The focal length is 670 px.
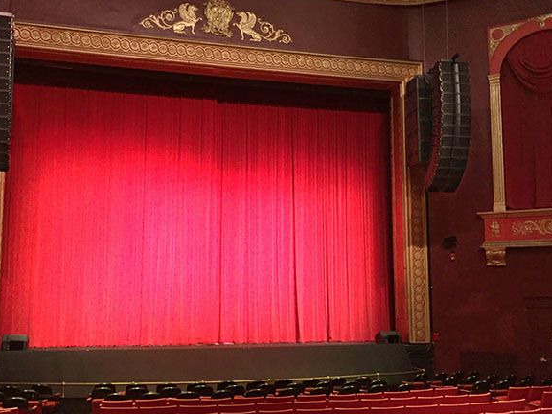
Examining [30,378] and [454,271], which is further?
[454,271]

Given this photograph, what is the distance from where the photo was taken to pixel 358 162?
14971 millimetres

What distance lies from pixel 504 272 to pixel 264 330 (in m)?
4.84

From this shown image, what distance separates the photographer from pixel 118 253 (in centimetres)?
1325

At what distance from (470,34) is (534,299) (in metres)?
5.25

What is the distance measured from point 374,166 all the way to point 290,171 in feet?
6.16

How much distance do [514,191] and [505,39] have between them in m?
2.93

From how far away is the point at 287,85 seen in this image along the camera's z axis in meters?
13.9

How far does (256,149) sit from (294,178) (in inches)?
41.7

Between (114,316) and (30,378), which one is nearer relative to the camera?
(30,378)

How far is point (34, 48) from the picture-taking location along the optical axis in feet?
37.7

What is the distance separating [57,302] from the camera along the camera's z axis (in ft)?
41.4

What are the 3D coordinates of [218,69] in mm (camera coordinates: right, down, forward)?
(-1085, -2567, 12575)

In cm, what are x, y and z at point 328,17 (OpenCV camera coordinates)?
(102, -371, 1330)

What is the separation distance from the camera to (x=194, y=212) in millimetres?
13966

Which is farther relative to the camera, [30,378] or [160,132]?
[160,132]

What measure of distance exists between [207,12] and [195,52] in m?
0.81

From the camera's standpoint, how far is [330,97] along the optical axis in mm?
14931

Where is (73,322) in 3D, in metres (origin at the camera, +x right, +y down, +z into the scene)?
(-3.87, 2.20, 12.66)

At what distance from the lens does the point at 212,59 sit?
1243 cm

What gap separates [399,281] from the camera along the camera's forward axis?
44.8ft
